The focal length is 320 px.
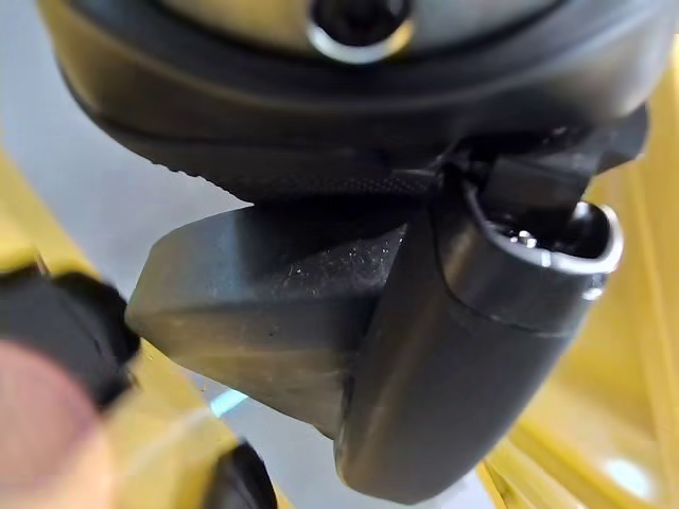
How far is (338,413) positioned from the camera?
9.9 centimetres

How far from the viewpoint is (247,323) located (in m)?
0.089

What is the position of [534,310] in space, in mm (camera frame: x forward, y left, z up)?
(58, -32, -8)

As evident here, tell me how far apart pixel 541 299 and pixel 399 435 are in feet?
0.154

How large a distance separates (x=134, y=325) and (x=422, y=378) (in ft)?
0.294

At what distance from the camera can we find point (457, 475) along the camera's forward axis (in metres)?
0.086

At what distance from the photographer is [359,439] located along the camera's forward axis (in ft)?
0.278

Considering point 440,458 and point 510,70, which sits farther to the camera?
point 440,458

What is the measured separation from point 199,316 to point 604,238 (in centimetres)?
9.8

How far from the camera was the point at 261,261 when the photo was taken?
9.0 centimetres

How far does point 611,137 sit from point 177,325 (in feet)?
0.364

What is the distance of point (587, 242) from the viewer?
0.063m

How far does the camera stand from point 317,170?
0.212 feet

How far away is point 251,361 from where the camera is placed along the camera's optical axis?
94 mm

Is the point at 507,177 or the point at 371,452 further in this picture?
the point at 371,452

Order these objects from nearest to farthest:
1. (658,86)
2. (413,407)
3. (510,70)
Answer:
1. (510,70)
2. (413,407)
3. (658,86)

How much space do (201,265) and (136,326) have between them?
30 mm

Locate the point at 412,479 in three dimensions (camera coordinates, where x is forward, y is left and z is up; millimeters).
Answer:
(88, -16, -58)

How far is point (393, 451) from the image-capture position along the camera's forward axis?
82mm

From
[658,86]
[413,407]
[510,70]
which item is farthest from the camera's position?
[658,86]

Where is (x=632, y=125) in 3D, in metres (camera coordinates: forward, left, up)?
(0.056, -0.049, 0.025)

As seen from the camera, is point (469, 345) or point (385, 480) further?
point (385, 480)

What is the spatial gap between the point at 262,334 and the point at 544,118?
0.261 feet
